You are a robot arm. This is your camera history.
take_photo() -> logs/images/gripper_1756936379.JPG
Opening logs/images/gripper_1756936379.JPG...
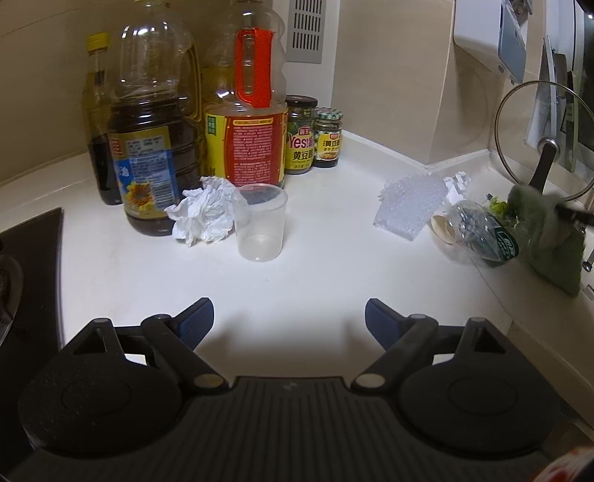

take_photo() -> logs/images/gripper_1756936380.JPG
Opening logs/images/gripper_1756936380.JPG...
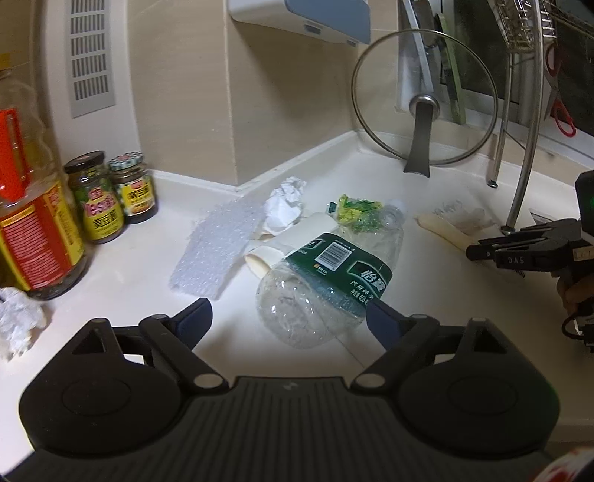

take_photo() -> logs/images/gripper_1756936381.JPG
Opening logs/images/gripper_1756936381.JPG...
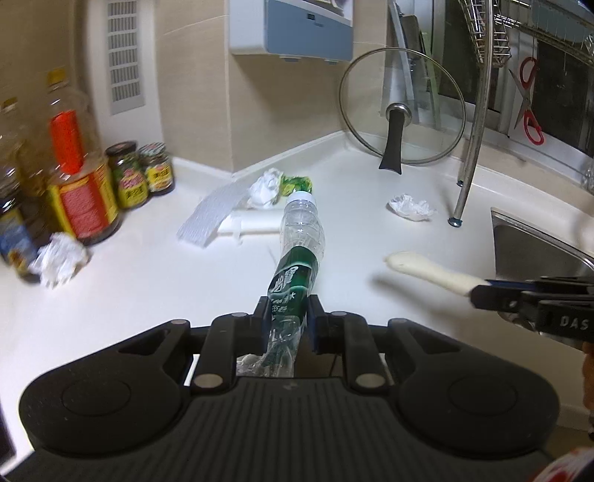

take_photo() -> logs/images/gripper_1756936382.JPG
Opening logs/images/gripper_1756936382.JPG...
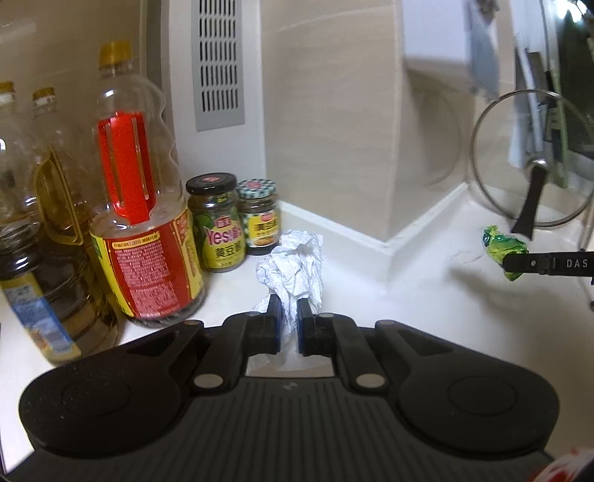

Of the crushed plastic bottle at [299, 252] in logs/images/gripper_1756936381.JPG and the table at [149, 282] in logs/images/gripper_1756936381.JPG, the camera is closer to the crushed plastic bottle.
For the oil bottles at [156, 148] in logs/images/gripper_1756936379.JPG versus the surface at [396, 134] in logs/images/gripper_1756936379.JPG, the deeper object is the surface at [396, 134] in logs/images/gripper_1756936379.JPG.
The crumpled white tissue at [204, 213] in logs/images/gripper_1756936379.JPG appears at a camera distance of 10.8 inches.
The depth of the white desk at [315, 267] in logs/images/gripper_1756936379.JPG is 11.1 inches.
